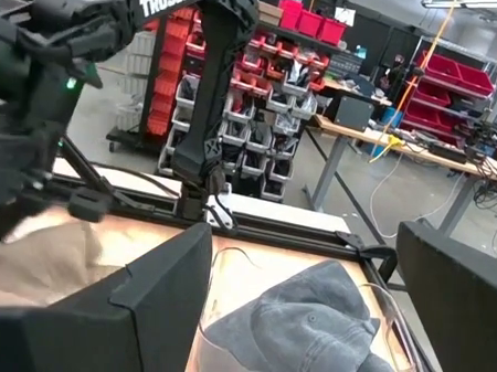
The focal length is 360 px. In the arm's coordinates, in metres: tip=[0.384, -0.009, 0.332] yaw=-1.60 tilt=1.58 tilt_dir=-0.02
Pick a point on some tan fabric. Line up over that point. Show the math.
Tan fabric: at (27, 272)
Spot straight below the gripper: below the image
Offset right in the image ≈ -0.235 m
Offset up in the image ≈ 0.256 m
Image right, in the arm's axes = (cos(yaw), sin(yaw)) = (cos(-1.60), sin(-1.60)) = (-0.029, -1.000)
Image up, in the arm's axes = (-sin(yaw), cos(yaw)) = (1.000, -0.029)
Move = offset right × image right + offset up × image up = -0.235 × (-0.029, -1.000) + 0.256 × (1.000, -0.029) = (0.263, 0.228) m
Target = tip + move = (0.384, -0.009) + (0.263, 0.228) = (0.647, 0.219) m
Distance to move = √(0.263² + 0.228²) = 0.348 m
Lined up already (within 0.02 m)? 0.348 ≥ 0.02, so no
